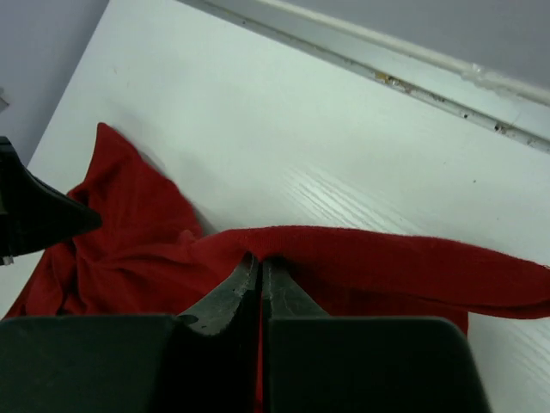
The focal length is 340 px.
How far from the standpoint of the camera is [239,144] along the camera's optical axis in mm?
351

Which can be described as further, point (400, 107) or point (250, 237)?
point (400, 107)

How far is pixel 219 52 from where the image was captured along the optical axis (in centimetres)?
39.4

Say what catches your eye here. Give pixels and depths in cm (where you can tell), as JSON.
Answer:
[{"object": "raised rail", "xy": [447, 77], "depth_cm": 24.5}, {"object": "hem", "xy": [387, 258]}]

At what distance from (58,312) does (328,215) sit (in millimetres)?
380

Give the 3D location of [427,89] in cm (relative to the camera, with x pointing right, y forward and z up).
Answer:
(11.4, 25.4, 9.0)

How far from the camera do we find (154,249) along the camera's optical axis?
366 mm

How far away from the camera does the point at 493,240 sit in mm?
218

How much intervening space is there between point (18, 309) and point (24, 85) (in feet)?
1.241

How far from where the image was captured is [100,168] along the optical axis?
1.510 feet

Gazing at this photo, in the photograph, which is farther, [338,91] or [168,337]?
[338,91]

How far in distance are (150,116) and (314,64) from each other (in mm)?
241

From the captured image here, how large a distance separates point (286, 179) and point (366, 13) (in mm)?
164

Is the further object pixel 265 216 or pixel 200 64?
pixel 200 64

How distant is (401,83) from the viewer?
0.876 feet

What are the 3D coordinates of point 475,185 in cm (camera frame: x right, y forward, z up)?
(13.5, 22.9, 1.6)

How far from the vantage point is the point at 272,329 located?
0.108ft

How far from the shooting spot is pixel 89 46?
58.1 cm
